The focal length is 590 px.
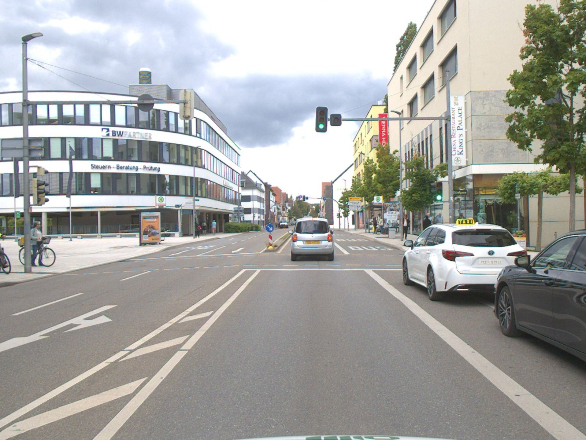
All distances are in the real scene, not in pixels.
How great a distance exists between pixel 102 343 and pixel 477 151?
26.6 meters

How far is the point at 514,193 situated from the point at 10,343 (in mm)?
23866

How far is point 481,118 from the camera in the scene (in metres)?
30.8

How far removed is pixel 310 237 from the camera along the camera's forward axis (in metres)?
21.8

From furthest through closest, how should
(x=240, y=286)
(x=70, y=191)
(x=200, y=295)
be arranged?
(x=70, y=191) > (x=240, y=286) > (x=200, y=295)

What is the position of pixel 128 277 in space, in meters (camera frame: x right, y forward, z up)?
(-4.97, 18.13, -1.64)

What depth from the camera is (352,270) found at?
18327mm

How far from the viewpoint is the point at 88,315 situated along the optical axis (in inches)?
401

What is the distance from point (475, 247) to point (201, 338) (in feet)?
17.7

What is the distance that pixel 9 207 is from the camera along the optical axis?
66.5 meters

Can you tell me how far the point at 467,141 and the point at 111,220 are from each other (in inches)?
2174

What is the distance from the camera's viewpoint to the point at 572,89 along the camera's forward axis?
40.3 ft

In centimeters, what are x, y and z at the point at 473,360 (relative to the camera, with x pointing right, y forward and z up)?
(198, 642, -147)

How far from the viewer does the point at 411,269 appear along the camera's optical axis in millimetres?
13575

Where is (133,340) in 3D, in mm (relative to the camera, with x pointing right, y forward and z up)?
(-2018, 7628, -1453)

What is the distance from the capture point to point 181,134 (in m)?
74.1

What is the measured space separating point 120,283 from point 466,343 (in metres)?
11.1

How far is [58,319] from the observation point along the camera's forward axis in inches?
391

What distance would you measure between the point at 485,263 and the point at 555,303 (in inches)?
169

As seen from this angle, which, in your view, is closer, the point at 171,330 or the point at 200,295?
the point at 171,330

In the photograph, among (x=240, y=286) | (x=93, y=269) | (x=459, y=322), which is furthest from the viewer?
(x=93, y=269)

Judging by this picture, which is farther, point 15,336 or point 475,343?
point 15,336

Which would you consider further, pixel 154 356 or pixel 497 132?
pixel 497 132
